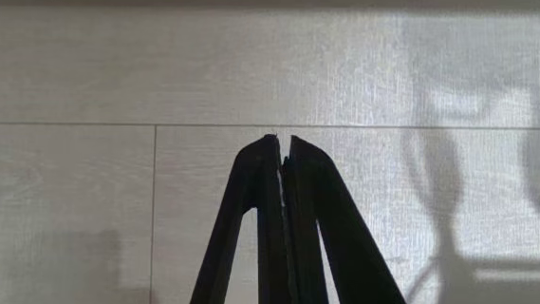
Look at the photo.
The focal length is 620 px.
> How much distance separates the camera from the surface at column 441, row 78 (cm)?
About 64.3 cm.
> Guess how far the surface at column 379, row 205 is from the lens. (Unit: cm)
About 62.0 cm.
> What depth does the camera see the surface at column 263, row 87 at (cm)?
That's 63.5 cm.
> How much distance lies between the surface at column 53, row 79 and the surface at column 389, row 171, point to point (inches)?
Around 14.0 in, point to point.
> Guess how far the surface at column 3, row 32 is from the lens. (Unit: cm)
Maybe 63.4 cm.
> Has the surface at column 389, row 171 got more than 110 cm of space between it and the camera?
No
